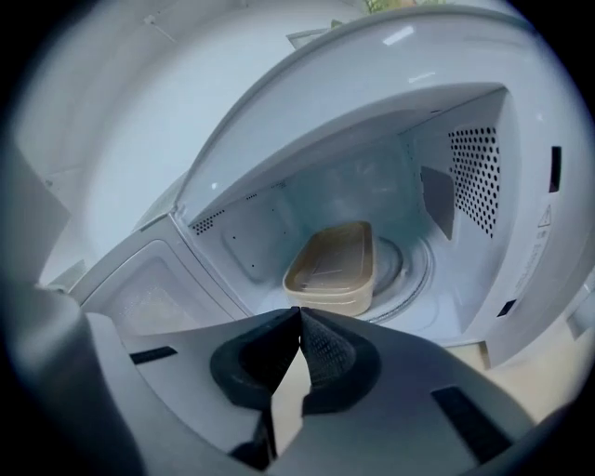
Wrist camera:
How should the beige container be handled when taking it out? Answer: Keep it level and grip gently
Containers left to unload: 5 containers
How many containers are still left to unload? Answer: There are 5 containers left to unload.
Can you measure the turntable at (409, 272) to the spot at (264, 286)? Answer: 24.4 centimeters
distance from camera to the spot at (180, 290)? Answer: 15.1 centimeters
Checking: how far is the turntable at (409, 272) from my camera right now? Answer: 16.5 centimeters
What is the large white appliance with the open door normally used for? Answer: Heating food
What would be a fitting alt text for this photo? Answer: A gripper faces an open white microwave with a beige container inside.
